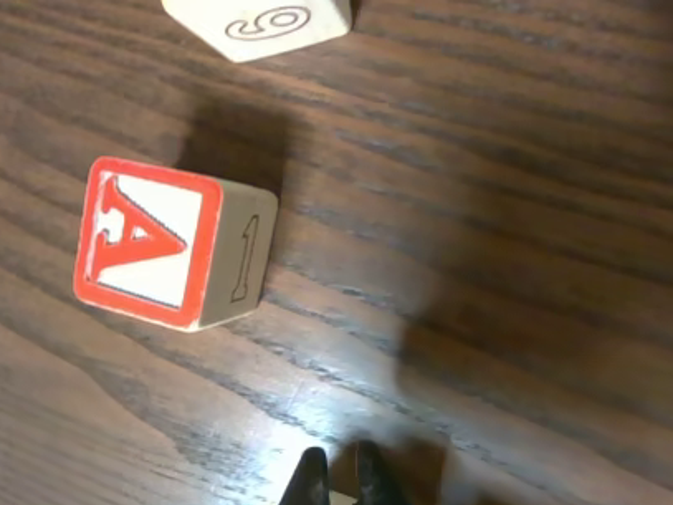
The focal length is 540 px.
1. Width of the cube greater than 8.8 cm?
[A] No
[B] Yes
[A] No
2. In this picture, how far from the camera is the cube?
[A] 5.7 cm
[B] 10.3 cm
[B] 10.3 cm
